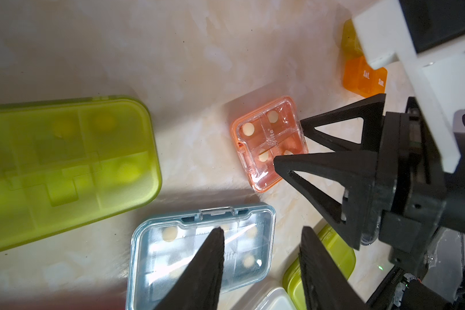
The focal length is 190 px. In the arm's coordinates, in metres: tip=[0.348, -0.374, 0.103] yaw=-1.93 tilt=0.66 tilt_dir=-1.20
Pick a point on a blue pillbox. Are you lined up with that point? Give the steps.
Blue pillbox: pixel (180, 246)
Spot straight below the gripper: (209, 190)
Error right in the image ≈ -0.026 m
Error up in the image ≈ -0.031 m
Image right, in the arm's axes = (cos(yaw), sin(yaw)) = (cos(-1.93), sin(-1.93)) = (-0.352, -0.936)
Image up, in the arm's axes = (-sin(yaw), cos(yaw)) = (0.936, -0.352)
Move = error right * image right + error up * image up = -0.026 * (-0.352, -0.936) + (-0.031) * (0.936, -0.352) = (-0.020, 0.035) m
Target = tip + move = (0.348, -0.374) + (-0.020, 0.035) = (0.328, -0.339) m
Distance to move = sqrt((-0.020)^2 + 0.035^2) = 0.040 m
Lined up (within 0.02 m)? 0.040 >= 0.02, so no
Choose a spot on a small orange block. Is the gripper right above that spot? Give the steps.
Small orange block: pixel (366, 80)
Spot straight below the gripper: (209, 190)
Error right in the image ≈ 0.192 m
Error up in the image ≈ 0.104 m
Image right, in the arm's axes = (cos(yaw), sin(yaw)) = (cos(-1.93), sin(-1.93)) = (-0.352, -0.936)
Image up, in the arm's axes = (-sin(yaw), cos(yaw)) = (0.936, -0.352)
Move = error right * image right + error up * image up = 0.192 * (-0.352, -0.936) + 0.104 * (0.936, -0.352) = (0.030, -0.216) m
Target = tip + move = (0.348, -0.374) + (0.030, -0.216) = (0.378, -0.590) m
Distance to move = sqrt(0.030^2 + (-0.216)^2) = 0.218 m
Lined up (within 0.02 m)? 0.218 >= 0.02, so no
